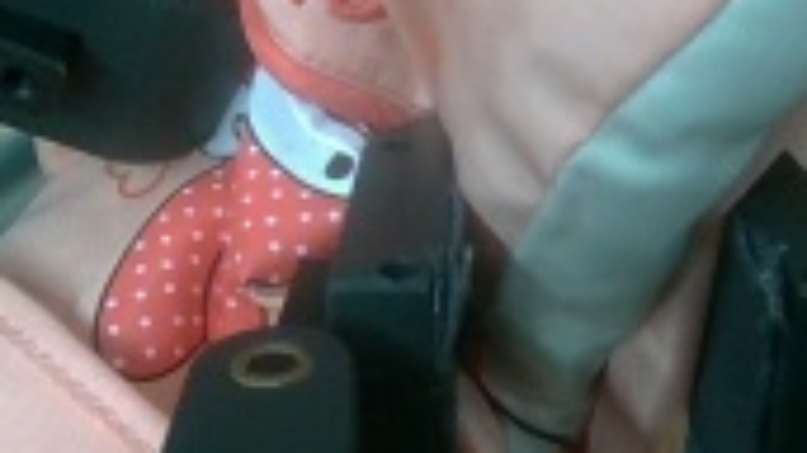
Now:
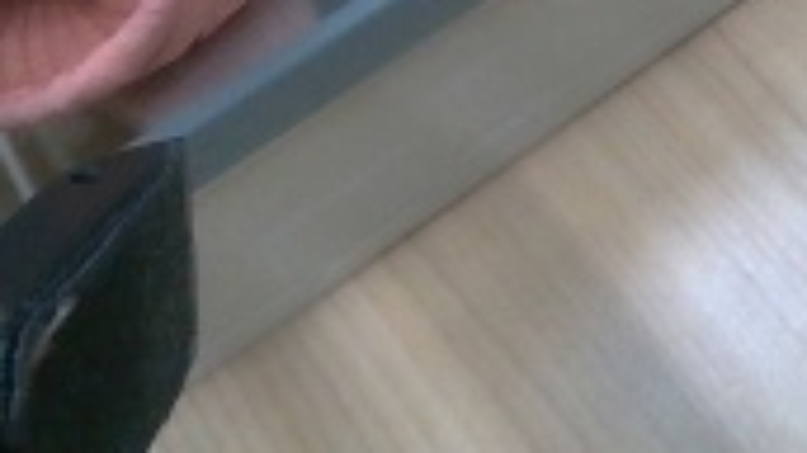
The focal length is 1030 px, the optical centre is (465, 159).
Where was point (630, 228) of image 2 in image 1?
out of view
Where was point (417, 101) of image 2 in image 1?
out of view
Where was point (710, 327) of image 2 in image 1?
out of view
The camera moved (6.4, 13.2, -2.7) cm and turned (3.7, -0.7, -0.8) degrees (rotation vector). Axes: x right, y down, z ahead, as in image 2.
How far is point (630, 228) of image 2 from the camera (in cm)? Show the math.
Same point in image 1: out of view, so can't triangulate
Depth ≈ 23.8 cm
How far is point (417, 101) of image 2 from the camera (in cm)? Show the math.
Same point in image 1: out of view, so can't triangulate
Depth ≈ 20.0 cm
